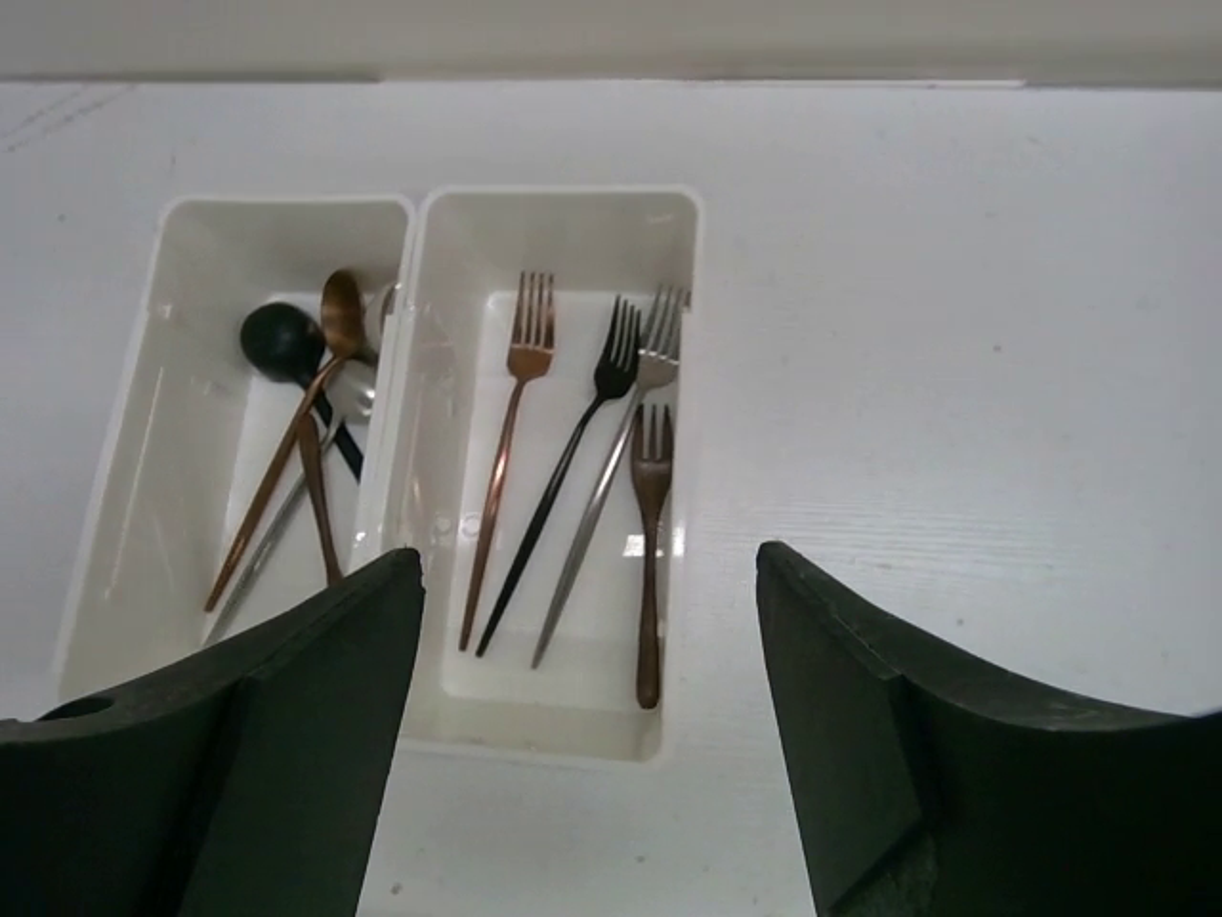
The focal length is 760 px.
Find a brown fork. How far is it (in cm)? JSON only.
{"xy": [652, 440], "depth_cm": 42.1}
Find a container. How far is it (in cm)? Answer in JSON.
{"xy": [608, 239], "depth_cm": 40.4}
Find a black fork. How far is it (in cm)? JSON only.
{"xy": [617, 363], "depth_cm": 43.1}
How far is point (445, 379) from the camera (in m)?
0.405
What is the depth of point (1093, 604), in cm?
38.2
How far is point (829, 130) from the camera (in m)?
0.463
